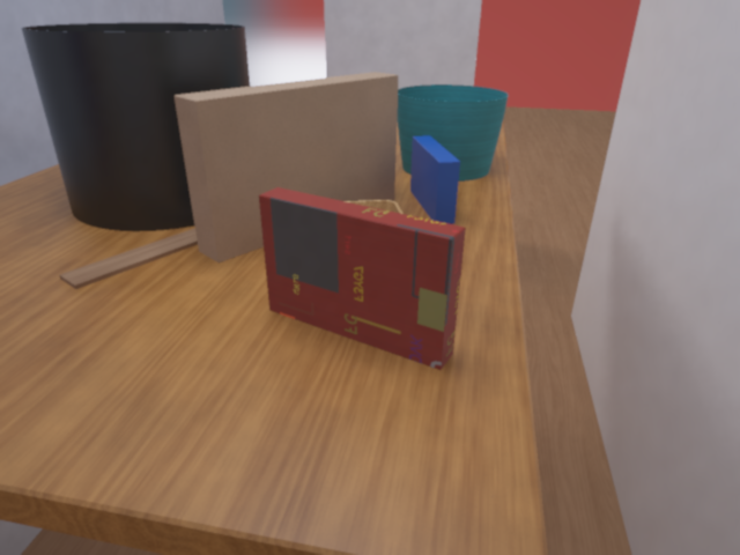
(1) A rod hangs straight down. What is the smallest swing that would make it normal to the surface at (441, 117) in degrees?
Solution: about 85°
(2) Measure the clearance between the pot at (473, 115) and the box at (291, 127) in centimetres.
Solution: about 8.5 cm
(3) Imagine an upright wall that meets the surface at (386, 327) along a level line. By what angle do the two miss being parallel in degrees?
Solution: about 0°
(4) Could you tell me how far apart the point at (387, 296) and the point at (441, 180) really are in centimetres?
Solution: about 25.1 cm
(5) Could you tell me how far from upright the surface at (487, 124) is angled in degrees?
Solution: about 6°
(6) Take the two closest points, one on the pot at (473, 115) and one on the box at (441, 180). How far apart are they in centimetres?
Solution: about 3.6 cm
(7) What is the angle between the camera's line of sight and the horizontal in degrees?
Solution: about 28°
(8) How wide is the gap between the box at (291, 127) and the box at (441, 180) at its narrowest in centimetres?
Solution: about 2.8 cm
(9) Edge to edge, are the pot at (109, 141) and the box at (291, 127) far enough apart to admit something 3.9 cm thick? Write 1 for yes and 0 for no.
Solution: 1
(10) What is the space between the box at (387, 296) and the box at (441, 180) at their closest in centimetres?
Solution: about 21.8 cm
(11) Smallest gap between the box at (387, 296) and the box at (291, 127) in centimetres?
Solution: about 10.0 cm
